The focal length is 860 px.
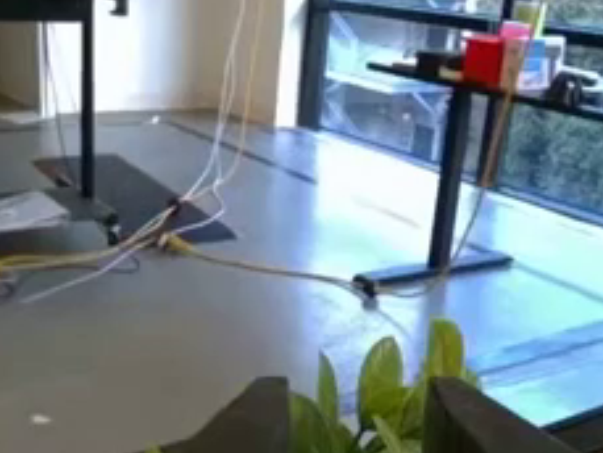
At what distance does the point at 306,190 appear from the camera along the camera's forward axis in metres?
4.178

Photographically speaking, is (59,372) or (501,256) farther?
(501,256)

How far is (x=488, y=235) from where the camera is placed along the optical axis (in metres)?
3.781

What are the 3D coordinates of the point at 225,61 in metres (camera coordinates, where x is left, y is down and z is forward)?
(0.481, -1.015, 5.341)

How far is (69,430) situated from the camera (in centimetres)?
197.0

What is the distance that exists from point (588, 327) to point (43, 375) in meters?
1.798

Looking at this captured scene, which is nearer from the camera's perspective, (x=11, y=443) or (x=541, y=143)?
(x=11, y=443)

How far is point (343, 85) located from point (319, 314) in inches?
103.63

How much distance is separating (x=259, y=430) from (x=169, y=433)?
200.7 centimetres

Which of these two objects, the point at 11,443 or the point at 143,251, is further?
the point at 143,251

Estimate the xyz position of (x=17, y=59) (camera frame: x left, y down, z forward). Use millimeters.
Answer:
(1657, -968, 4946)

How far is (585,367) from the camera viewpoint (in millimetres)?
2609

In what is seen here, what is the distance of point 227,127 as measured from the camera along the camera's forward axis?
5290mm

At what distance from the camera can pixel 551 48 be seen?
2.486 metres

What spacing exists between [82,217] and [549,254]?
1.921m

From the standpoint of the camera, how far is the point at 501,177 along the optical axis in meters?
4.355

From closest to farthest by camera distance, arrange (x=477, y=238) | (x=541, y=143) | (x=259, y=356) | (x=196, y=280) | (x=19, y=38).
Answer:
(x=259, y=356)
(x=196, y=280)
(x=477, y=238)
(x=541, y=143)
(x=19, y=38)

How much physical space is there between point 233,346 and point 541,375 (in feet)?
3.015

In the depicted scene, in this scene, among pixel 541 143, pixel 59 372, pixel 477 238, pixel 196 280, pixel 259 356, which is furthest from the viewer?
pixel 541 143

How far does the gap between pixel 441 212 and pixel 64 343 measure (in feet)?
4.969

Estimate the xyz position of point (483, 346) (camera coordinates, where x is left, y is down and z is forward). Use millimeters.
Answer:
(-567, 379, 2684)

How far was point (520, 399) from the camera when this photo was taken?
2380 mm

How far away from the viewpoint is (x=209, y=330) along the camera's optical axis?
259.6cm
